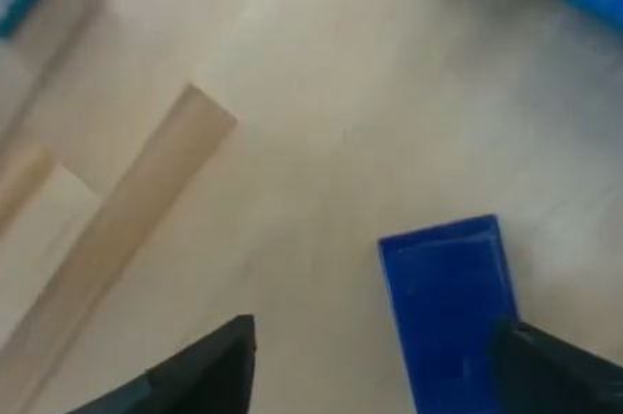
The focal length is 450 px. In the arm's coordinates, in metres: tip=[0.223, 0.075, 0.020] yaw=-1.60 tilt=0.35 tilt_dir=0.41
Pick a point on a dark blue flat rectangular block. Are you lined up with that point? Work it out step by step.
Dark blue flat rectangular block: pixel (449, 329)
Going straight down, the gripper lands at: (383, 307)
Error right in the picture ≈ 0.020 m
Error up in the picture ≈ -0.004 m
Picture right, in the arm's axes = (cos(yaw), sin(yaw)) = (cos(-1.60), sin(-1.60)) = (-0.029, -1.000)
Picture up, in the arm's axes = (-sin(yaw), cos(yaw)) = (1.000, -0.029)
Move = error right × picture right + error up × picture up = 0.020 × (-0.029, -1.000) + (-0.004) × (1.000, -0.029) = (-0.005, -0.020) m
Goal = tip + move = (0.223, 0.075) + (-0.005, -0.020) = (0.218, 0.055) m
Length of the move = √((-0.005)² + (-0.020)²) = 0.021 m
Lined up (within 0.02 m)? 0.021 ≥ 0.02, so no
